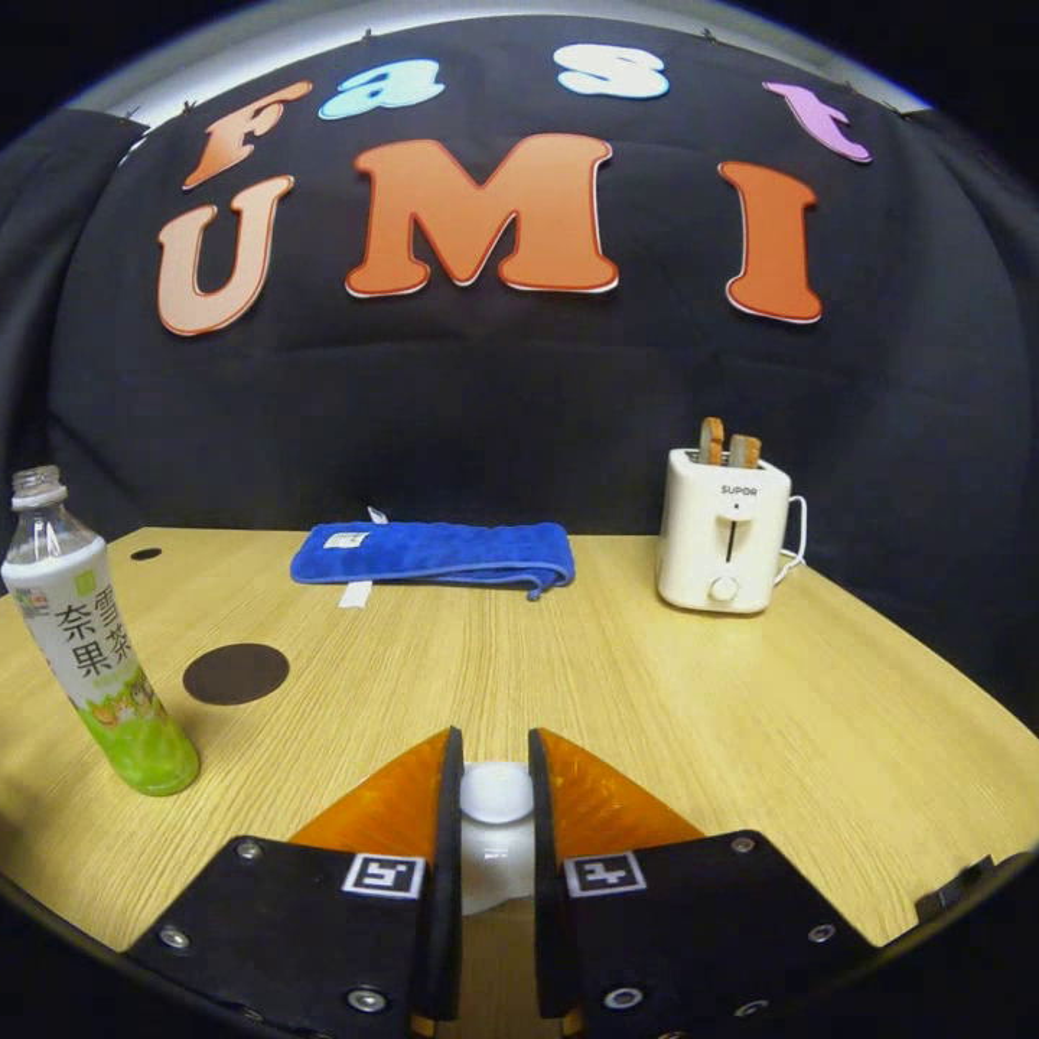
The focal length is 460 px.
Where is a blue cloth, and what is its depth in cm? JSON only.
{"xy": [443, 553], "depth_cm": 59.0}
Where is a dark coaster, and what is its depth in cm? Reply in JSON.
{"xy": [237, 673], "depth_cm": 34.2}
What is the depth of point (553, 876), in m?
0.066
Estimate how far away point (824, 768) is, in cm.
20.1
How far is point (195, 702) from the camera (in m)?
0.291
